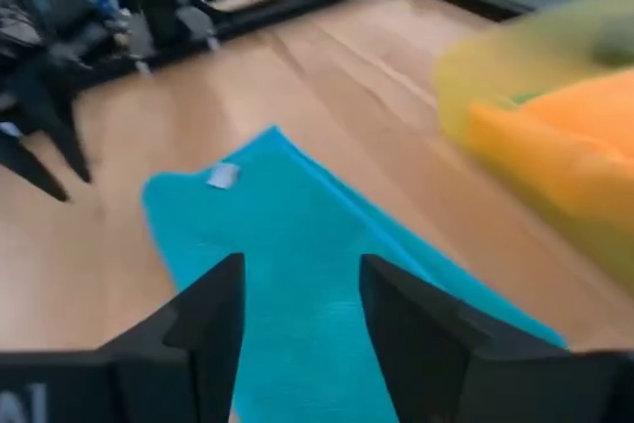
1. Relative to the photo, should the yellow bin at (543, 81) be pushed down or up so it arrives at the teal-blue microfiber towel at (289, 217)?
Down
2. To end up at the teal-blue microfiber towel at (289, 217), should the yellow bin at (543, 81) be nudged left or right?
Left
3. Would the fingertips go beyond being level with the teal-blue microfiber towel at (289, 217) if the gripper moved 3 inches the way it points? Write 1 for yes and 0 for no.
0
4. Is 8 inches forward too short, in the sense that the gripper's fingertips would stop short of the yellow bin at (543, 81)? Write 1 for yes and 0 for no.
1
